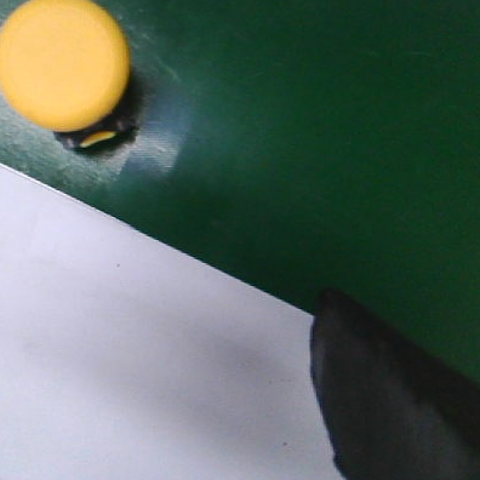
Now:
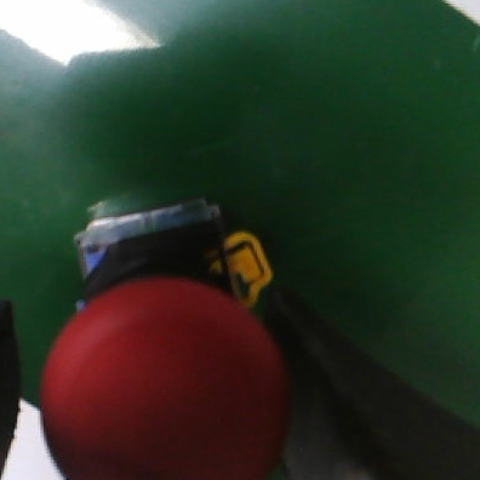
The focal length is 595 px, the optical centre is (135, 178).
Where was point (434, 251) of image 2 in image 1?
[332, 60]
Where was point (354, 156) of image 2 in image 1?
[268, 3]
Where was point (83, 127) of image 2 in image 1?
hidden
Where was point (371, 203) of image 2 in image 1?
[285, 32]
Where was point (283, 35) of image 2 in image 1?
out of view
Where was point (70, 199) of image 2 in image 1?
hidden
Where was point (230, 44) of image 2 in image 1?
out of view
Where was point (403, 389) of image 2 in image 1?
on the gripper
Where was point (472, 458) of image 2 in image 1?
on the gripper
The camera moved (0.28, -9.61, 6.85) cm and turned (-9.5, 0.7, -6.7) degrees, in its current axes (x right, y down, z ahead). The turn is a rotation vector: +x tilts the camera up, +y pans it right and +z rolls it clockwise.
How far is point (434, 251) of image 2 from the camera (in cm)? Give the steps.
Same point in image 1: (332, 60)
Lens distortion: small
Without the rotation = (332, 60) rotated by (9.5, -0.7, 6.7) degrees = (351, -21)
Shift in y = -21 - 251 = -272 px
Pixels from centre = -21 - 178 = -199 px
Depth = (focal length * move down - pixels from centre * move ahead) / shift = (595 * (-9.61) - (-199) * 6.85) / (-272) = (-5717.95 - (-1363.15)) / (-272) = -4354.8 / (-272) = 16.0 cm
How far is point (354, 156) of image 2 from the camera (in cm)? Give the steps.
Same point in image 1: (268, 3)
Lens distortion: small
Without the rotation = (268, 3) rotated by (9.5, -0.7, 6.7) degrees = (295, -92)
Shift in y = -92 - 156 = -248 px
Pixels from centre = -92 - 178 = -270 px
Depth = (focal length * move down - pixels from centre * move ahead) / shift = (595 * (-9.61) - (-270) * 6.85) / (-248) = (-5717.95 - (-1849.5)) / (-248) = -3868.45 / (-248) = 15.6 cm
